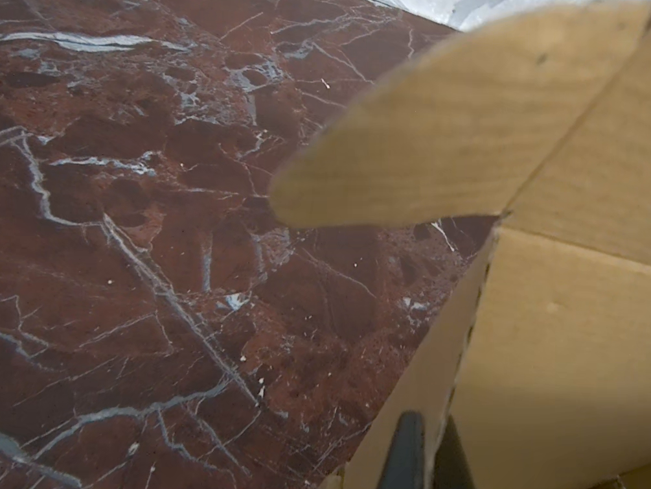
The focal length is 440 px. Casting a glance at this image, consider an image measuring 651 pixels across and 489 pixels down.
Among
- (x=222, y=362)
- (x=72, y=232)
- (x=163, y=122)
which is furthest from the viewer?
(x=163, y=122)

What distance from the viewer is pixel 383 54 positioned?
42.9 centimetres

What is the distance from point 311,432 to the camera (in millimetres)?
258

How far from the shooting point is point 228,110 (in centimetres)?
35.8

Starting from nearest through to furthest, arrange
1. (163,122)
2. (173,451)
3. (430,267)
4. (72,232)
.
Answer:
(173,451)
(72,232)
(430,267)
(163,122)

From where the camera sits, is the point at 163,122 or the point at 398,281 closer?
the point at 398,281

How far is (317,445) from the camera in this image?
0.26 meters

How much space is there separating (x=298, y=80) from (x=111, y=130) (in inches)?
5.69

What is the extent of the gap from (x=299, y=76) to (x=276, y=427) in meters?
0.27

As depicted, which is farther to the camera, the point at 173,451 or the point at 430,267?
the point at 430,267

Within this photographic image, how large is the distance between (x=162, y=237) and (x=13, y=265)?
0.07 m

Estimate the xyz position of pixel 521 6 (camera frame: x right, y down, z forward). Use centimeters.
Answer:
(24.2, -27.7, 48.0)

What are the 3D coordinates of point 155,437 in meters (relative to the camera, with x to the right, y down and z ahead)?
(-0.078, 0.086, 0.250)

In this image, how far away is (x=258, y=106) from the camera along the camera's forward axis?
36.7cm

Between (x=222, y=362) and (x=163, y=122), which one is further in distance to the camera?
(x=163, y=122)

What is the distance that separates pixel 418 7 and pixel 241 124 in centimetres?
30.1

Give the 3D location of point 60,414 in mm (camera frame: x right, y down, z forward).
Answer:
(-119, 72, 251)

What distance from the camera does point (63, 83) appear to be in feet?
1.13

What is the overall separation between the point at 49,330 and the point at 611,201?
0.913ft

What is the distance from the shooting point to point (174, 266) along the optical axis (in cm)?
29.3

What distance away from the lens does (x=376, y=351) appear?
28.4 centimetres

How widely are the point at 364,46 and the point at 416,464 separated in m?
0.42

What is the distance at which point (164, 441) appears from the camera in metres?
0.25
